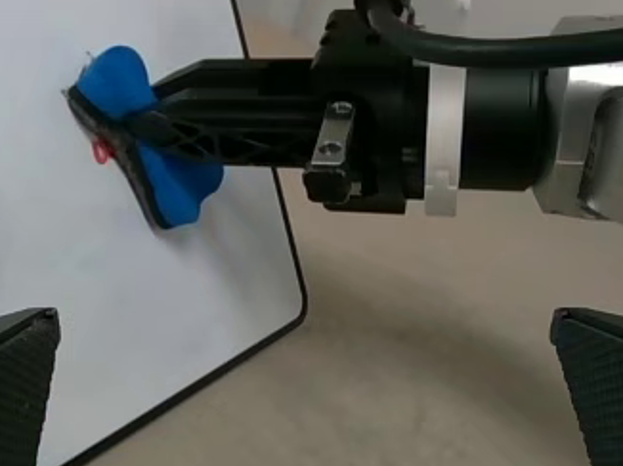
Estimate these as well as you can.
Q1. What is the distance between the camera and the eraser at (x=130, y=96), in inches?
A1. 10.6

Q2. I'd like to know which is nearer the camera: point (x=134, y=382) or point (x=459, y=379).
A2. point (x=134, y=382)

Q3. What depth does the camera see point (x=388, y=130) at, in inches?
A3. 9.6

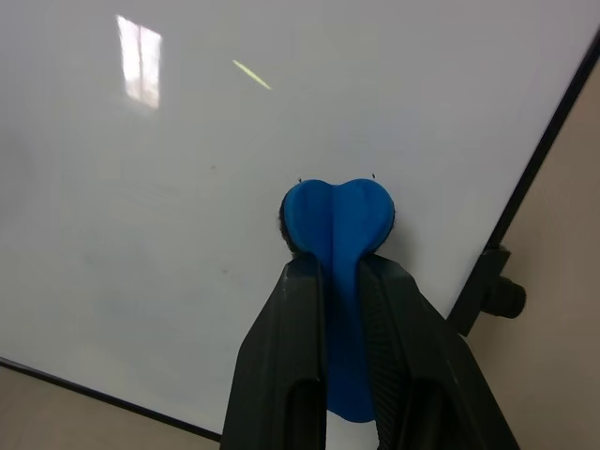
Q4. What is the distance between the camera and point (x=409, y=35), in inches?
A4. 4.3

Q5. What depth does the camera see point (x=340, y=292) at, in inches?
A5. 3.8

